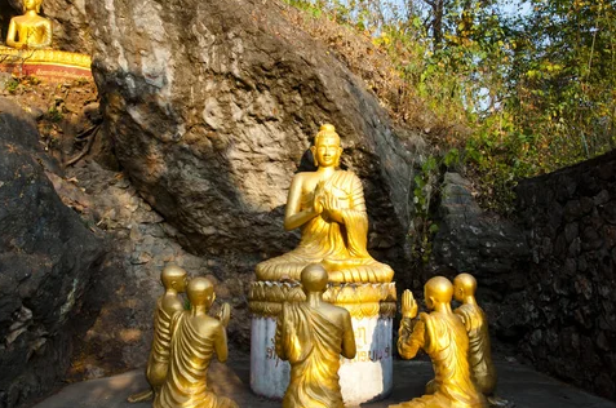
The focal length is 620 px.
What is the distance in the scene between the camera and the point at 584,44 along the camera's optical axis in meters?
10.9

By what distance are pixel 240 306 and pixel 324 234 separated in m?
2.10

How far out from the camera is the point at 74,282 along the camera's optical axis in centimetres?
538

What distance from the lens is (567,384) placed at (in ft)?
19.6

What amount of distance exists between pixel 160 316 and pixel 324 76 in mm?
3409

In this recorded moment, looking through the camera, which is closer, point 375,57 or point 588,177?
point 588,177

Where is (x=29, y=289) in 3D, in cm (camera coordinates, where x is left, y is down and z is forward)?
(212, 65, 477)

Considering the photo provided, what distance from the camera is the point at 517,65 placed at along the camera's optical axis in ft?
39.0

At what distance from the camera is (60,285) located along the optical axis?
517 cm

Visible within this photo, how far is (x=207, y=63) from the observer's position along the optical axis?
724 cm

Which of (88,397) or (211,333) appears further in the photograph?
(88,397)

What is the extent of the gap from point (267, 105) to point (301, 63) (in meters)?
0.62

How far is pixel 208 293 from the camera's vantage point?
470 centimetres

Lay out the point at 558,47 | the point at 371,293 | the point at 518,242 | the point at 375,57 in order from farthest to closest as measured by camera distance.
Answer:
the point at 558,47 → the point at 375,57 → the point at 518,242 → the point at 371,293

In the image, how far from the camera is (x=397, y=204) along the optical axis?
294 inches

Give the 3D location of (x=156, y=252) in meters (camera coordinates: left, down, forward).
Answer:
(1.82, 0.58, 7.55)

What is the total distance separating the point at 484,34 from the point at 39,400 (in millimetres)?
10316

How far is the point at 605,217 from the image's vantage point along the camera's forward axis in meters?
5.59

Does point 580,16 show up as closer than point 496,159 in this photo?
No

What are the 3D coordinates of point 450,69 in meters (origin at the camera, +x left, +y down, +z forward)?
(-2.38, -2.26, 10.37)

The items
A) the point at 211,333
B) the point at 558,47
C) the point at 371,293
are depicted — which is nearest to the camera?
the point at 211,333

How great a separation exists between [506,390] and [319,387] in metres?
2.31

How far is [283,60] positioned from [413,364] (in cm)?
377
